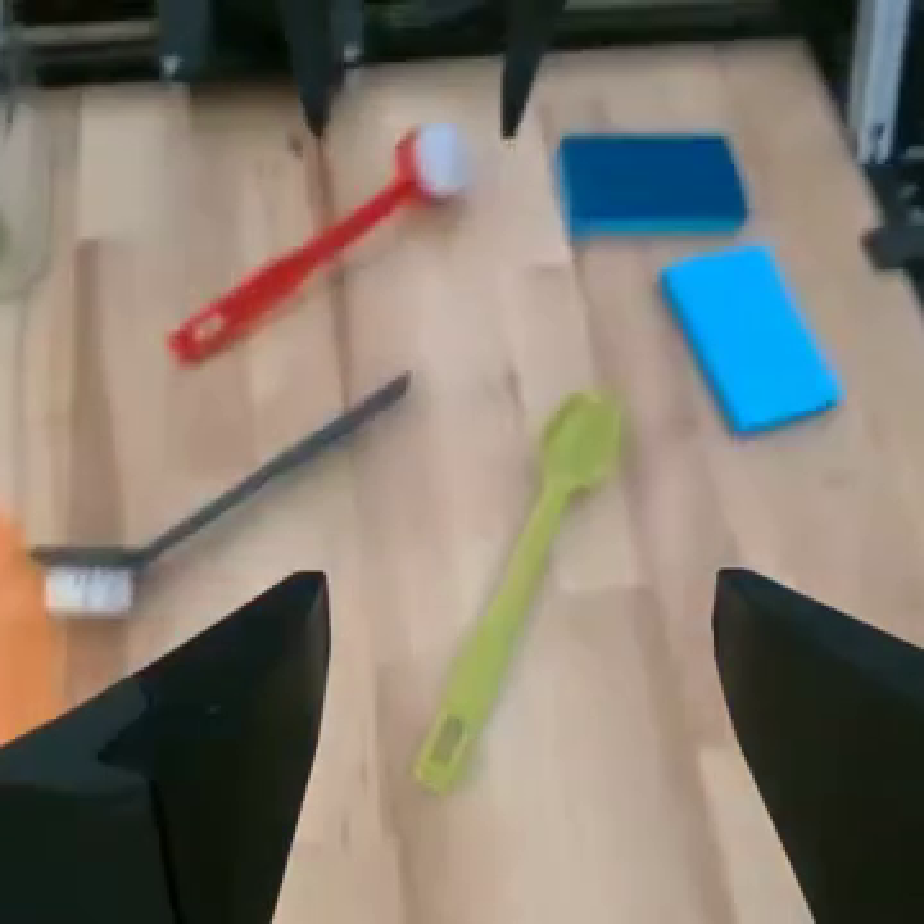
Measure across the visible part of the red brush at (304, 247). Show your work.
Actual size ~ 19.1 cm
Opposite edges: (173, 333), (464, 144)
Apparent size = sqrt((464 - 173)**2 + (333 - 144)**2) = 347 px
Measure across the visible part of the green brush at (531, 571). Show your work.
Actual size ~ 19.2 cm
Opposite edges: (447, 790), (600, 395)
Apparent size = sqrt((600 - 447)**2 + (790 - 395)**2) = 424 px
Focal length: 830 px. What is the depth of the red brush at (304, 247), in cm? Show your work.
Distance from the camera = focal length * actual size / apparent size = 830 * 19.1 / 347 = 45.7 cm
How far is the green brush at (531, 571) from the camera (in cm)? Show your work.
Distance from the camera = focal length * actual size / apparent size = 830 * 19.2 / 424 = 37.6 cm
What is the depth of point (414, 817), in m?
0.357
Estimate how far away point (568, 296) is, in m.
0.467
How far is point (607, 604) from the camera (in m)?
0.399
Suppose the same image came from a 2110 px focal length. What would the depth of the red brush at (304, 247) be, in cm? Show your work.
Distance from the camera = focal length * actual size / apparent size = 2110 * 19.1 / 347 = 116.1 cm
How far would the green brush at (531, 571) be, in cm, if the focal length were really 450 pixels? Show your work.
Distance from the camera = focal length * actual size / apparent size = 450 * 19.2 / 424 = 20.4 cm
